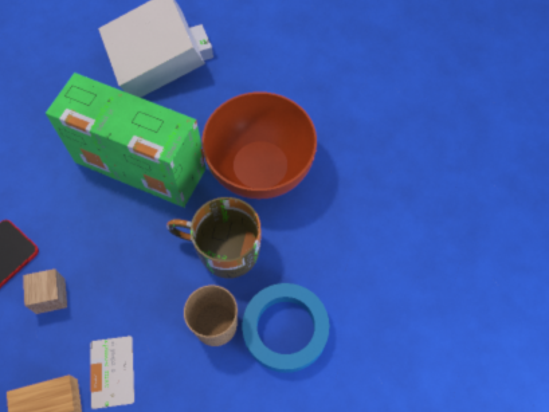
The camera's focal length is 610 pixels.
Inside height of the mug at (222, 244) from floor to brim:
7.1cm
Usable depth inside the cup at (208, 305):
6.8cm
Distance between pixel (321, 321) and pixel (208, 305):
15.3cm
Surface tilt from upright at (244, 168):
90°
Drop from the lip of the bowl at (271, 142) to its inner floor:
7.3cm
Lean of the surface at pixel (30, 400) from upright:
90°
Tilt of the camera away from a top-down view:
25°
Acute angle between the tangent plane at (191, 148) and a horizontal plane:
90°
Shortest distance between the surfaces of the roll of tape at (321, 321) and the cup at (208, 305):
0.7cm
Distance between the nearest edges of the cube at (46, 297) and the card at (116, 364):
6.0cm
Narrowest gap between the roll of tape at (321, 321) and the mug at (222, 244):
3.7cm
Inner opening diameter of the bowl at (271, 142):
15.3cm
